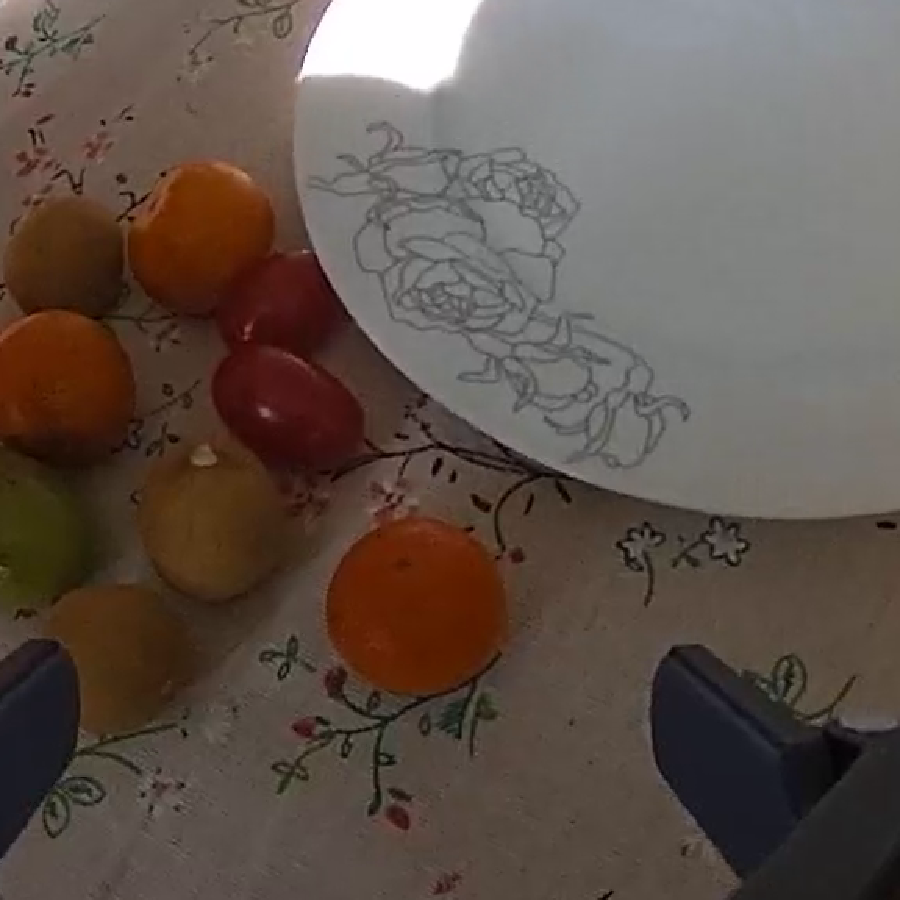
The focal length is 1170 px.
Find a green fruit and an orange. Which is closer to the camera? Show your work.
Green fruit: pixel (8, 521), depth: about 20.9 cm
Orange: pixel (417, 605), depth: about 18.4 cm
Depths: 18.4 < 20.9
Closer to the camera: orange
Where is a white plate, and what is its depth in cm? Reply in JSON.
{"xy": [799, 188], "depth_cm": 23.3}
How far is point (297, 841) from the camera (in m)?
0.186
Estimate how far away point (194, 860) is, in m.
0.188
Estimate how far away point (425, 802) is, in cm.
18.7
